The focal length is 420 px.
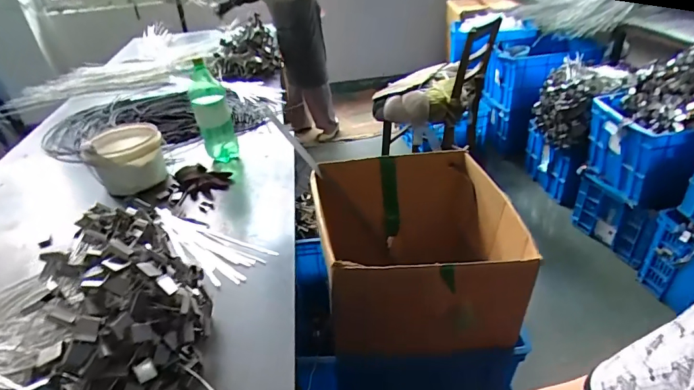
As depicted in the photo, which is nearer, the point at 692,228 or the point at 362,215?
the point at 362,215

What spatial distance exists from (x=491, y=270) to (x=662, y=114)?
1440 millimetres

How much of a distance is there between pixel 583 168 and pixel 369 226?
4.653ft

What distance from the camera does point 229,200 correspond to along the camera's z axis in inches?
49.77

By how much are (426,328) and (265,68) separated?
199.2 cm

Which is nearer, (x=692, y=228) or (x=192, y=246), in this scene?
(x=192, y=246)

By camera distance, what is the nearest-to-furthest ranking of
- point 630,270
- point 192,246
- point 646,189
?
point 192,246 → point 646,189 → point 630,270

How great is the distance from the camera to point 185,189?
1.283 metres

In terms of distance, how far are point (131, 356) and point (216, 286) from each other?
292 mm

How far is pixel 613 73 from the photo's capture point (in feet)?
7.962

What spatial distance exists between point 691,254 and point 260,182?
158.9cm

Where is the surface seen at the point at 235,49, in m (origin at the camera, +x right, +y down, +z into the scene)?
(-0.673, -0.876, 2.543)

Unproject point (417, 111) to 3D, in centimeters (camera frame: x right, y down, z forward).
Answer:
(38.9, -46.1, 231.4)

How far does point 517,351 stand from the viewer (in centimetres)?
109.4

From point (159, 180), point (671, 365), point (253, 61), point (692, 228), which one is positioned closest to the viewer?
point (671, 365)

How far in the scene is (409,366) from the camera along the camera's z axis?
1095 millimetres

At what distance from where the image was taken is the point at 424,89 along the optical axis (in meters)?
2.236

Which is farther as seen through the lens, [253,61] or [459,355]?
[253,61]

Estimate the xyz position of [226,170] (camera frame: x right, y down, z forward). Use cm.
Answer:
(-39.0, -8.0, 136.3)

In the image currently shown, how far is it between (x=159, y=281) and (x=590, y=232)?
2.162 metres

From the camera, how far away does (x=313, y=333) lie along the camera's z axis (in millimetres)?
1349

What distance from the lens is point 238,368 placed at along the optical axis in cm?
74.0

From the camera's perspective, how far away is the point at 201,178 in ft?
4.237
